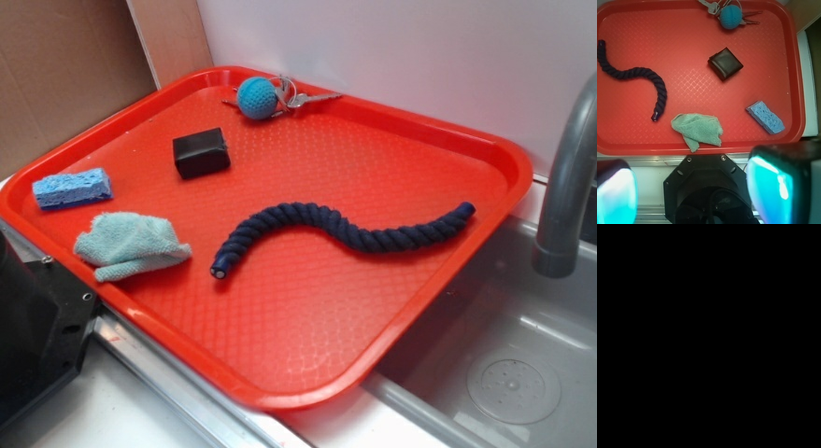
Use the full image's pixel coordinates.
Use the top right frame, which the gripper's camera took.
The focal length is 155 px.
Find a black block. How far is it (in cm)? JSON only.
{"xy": [725, 63], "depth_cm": 26.5}
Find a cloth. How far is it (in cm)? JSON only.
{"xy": [697, 129], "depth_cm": 25.4}
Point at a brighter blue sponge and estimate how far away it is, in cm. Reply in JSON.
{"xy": [765, 117], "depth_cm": 26.6}
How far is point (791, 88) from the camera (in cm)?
28.7
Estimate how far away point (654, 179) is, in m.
0.271
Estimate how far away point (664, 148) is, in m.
0.264
